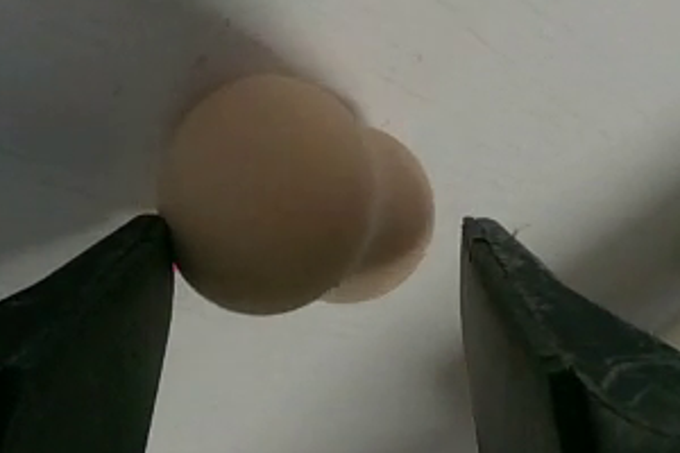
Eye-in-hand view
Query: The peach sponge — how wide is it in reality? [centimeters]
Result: 4 cm
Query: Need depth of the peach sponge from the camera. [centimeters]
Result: 14 cm
